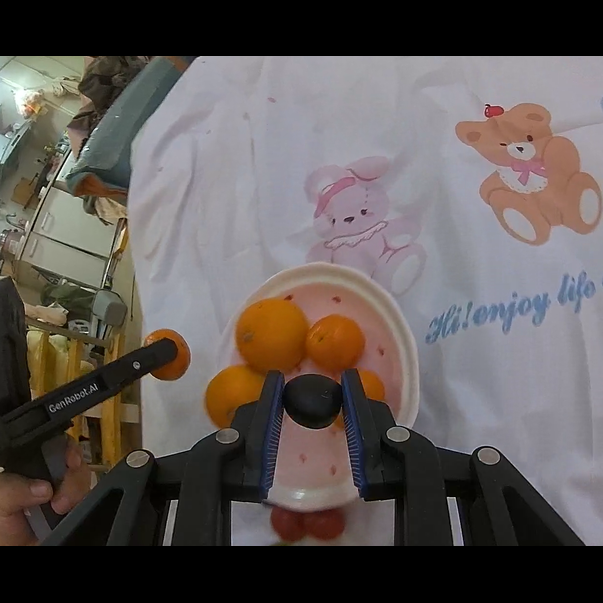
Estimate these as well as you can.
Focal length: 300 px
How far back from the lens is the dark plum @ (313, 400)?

4.3 in

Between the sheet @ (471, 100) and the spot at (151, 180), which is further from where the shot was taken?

the spot at (151, 180)

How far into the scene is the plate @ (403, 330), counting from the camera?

7.4 in

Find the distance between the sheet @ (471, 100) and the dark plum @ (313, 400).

11.2 in

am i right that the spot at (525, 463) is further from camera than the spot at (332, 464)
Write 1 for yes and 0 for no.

0

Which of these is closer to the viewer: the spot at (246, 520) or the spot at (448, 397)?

the spot at (448, 397)

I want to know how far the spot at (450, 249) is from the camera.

7.5 in

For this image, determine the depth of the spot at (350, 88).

11.6 in

